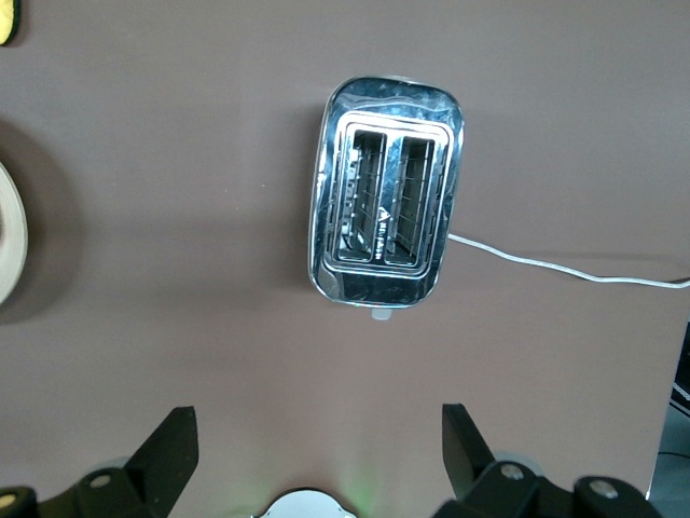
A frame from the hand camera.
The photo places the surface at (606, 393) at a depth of 748 mm.
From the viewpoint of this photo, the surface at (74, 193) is 592 mm away.
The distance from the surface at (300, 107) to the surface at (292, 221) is 164 mm.
